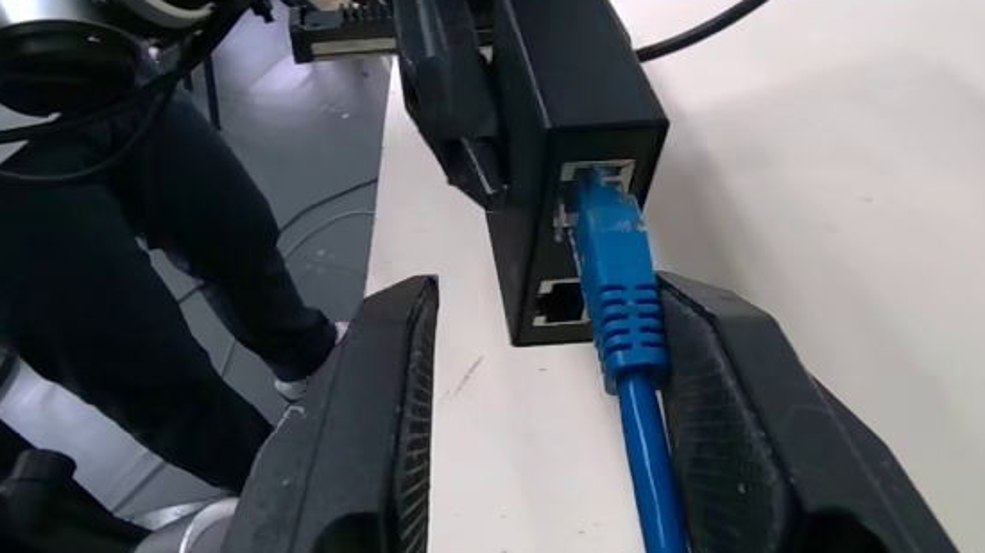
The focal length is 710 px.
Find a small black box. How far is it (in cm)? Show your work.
Pixel: (579, 106)
Endpoints: (507, 157), (656, 161)
Size in pixels = √((656 - 507)² + (161 - 157)²) = 149 px
True size ≈ 2.6 cm
Distance = focal length · true size / size in pixels = 710 · 2.6 / 149 = 12.4 cm
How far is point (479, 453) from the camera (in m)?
0.22
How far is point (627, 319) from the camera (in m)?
0.09
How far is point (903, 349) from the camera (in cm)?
19.4
